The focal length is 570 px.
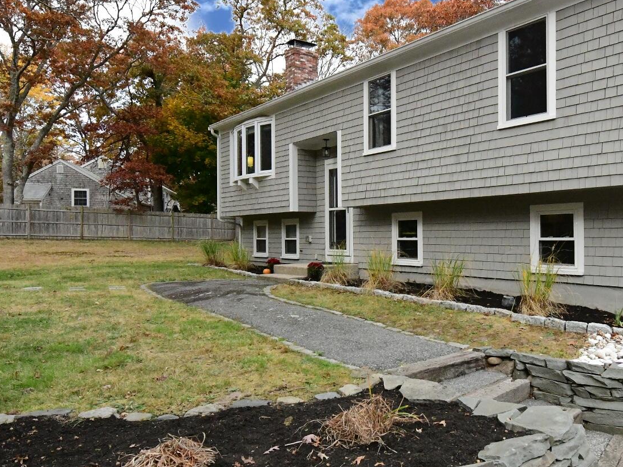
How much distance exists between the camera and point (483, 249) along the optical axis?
9.23 metres

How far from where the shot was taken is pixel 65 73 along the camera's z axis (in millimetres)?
26949

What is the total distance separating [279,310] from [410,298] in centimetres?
203

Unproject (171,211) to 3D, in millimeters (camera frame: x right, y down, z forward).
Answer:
(-6701, -1148, 30913)

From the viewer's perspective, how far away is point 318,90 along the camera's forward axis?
1271 cm

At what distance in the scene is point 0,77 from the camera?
28.3 metres

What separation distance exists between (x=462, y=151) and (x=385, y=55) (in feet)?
8.87

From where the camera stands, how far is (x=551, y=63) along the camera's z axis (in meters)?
7.40

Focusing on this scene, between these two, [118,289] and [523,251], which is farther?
[118,289]

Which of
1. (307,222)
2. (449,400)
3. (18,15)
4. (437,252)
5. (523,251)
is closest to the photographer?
(449,400)

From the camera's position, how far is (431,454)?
3184mm

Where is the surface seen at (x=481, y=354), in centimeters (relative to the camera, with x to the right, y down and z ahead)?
(174, 121, 546)

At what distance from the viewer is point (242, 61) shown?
1128 inches

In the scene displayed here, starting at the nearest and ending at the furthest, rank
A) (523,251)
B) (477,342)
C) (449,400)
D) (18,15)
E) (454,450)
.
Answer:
1. (454,450)
2. (449,400)
3. (477,342)
4. (523,251)
5. (18,15)

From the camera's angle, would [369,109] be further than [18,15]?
No

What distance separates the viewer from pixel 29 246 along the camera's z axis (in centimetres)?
2275

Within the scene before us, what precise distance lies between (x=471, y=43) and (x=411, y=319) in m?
4.51

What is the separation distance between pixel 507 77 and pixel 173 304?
620 centimetres

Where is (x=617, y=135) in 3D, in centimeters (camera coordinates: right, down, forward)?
(386, -123, 651)

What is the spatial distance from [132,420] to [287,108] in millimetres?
11255

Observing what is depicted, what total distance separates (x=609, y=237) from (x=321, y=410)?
210 inches

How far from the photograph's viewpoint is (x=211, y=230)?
2892 centimetres

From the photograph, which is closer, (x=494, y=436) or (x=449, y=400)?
(x=494, y=436)
